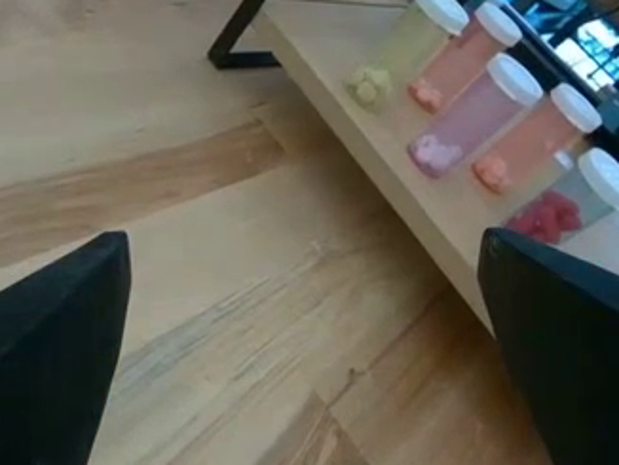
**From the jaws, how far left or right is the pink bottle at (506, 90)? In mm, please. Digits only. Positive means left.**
-100

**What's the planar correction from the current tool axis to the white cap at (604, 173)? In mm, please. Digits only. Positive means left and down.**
[-134, 38]

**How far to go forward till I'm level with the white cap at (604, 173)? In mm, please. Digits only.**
134

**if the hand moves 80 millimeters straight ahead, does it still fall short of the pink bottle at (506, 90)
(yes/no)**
Yes

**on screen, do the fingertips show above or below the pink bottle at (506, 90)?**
Below

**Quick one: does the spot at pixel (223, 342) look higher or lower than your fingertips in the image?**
Lower

